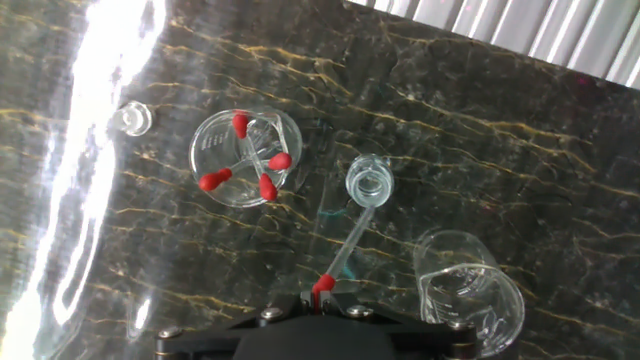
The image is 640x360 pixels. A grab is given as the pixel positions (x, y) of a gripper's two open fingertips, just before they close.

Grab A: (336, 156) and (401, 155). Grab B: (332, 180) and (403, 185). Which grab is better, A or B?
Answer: B

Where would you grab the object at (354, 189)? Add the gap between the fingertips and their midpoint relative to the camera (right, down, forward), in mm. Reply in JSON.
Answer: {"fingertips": [[335, 178], [401, 179]], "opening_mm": 62, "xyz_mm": [43, 3, 433]}

